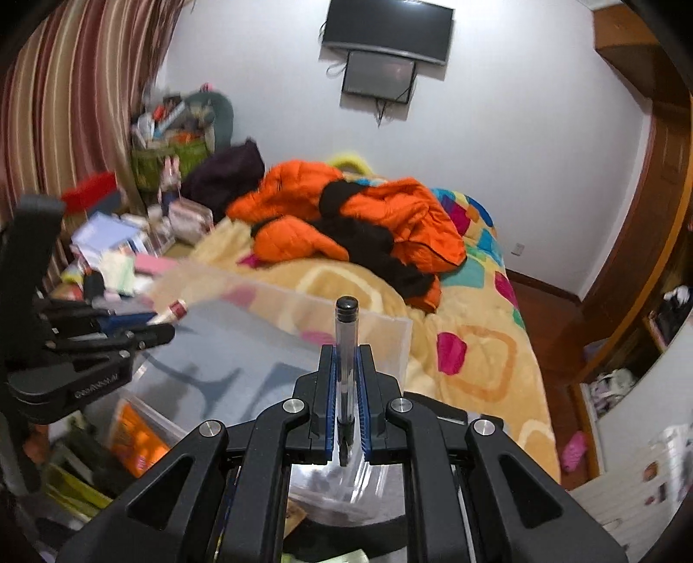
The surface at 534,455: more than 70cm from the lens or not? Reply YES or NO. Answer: NO
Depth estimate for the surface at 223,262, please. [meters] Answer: 0.633m
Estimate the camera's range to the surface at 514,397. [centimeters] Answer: 39.7cm
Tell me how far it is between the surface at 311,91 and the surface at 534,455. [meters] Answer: 1.921m
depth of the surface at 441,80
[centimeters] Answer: 115.0cm
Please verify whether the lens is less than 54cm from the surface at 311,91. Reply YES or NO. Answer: NO
